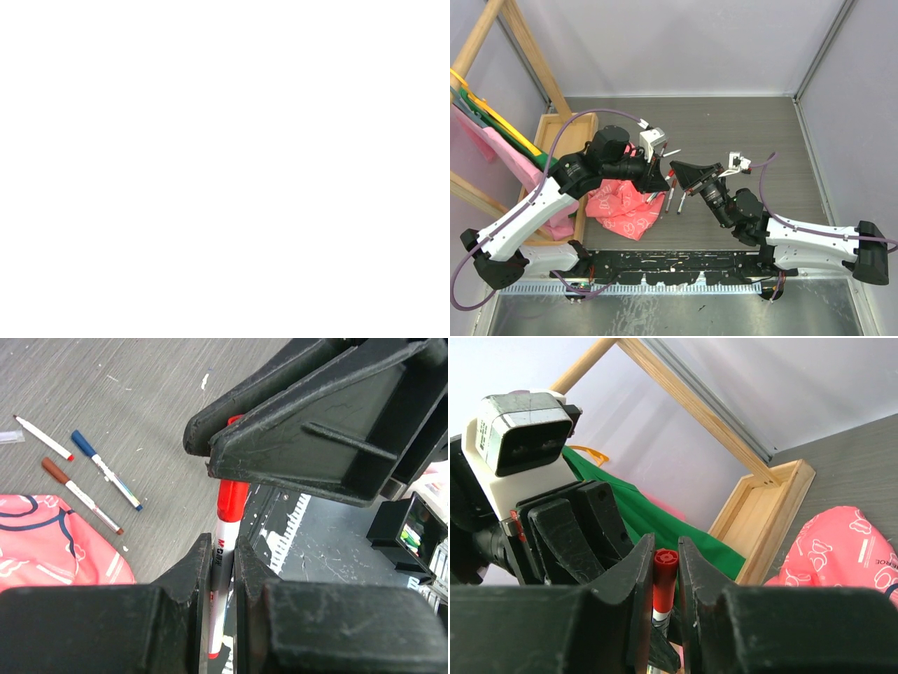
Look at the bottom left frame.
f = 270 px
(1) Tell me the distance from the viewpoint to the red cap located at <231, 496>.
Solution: 11.2 centimetres
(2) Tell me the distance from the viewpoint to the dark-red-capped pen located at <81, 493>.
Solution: 37.3 centimetres
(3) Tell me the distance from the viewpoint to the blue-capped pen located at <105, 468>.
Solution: 38.9 centimetres
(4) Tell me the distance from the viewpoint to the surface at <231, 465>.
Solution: 9.8 centimetres
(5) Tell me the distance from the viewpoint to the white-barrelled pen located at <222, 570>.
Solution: 12.8 centimetres
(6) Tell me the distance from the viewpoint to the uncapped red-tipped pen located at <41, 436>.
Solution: 36.3 centimetres
